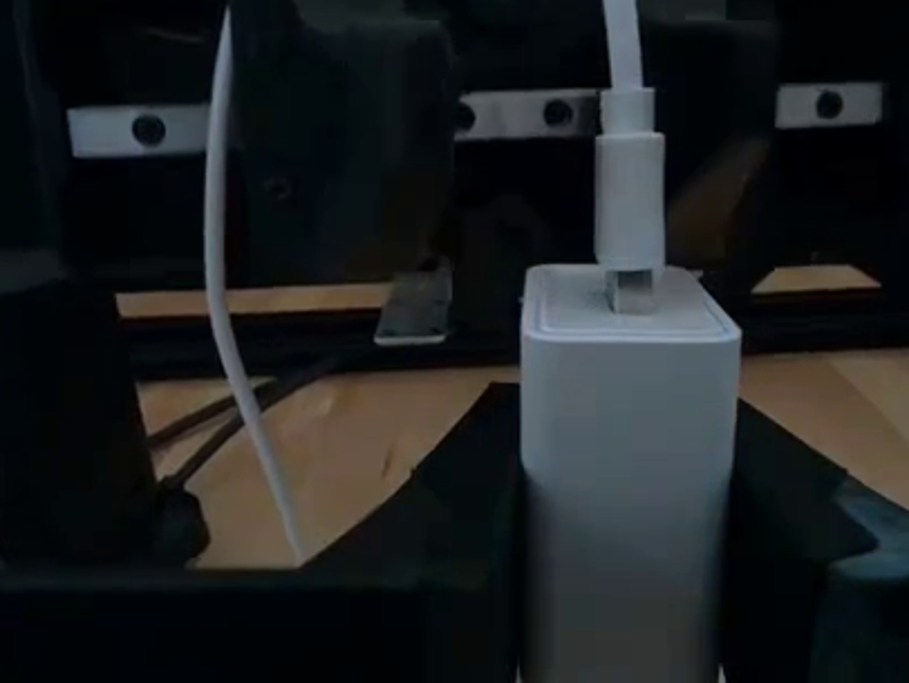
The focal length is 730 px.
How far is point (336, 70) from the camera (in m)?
0.11
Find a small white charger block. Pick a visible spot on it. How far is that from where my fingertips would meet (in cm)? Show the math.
Where the fingertips would meet: at (596, 413), depth ~ 11.0 cm
Small white charger block: at (630, 377), depth ~ 7.7 cm
Ahead = object depth - fingertip depth = 7.7 - 11.0 = -3.3 cm
Right of the fingertips ~ 0.1 cm
Down from the fingertips ~ -1.0 cm
Distance = sqrt(ahead**2 + right**2 + down**2) = sqrt((-3.3)**2 + 0.1**2 + (-1.0)**2) = 3.4 cm
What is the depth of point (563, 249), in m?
0.17
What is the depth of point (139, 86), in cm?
15.0
